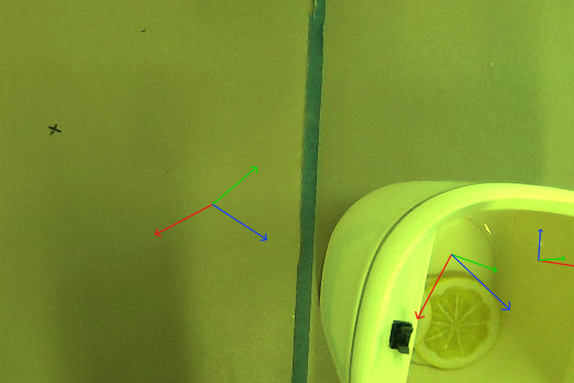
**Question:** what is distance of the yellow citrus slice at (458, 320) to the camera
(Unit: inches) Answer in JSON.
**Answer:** {"value_in": 12.9}

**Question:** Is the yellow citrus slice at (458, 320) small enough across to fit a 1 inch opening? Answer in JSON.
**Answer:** {"value": false}

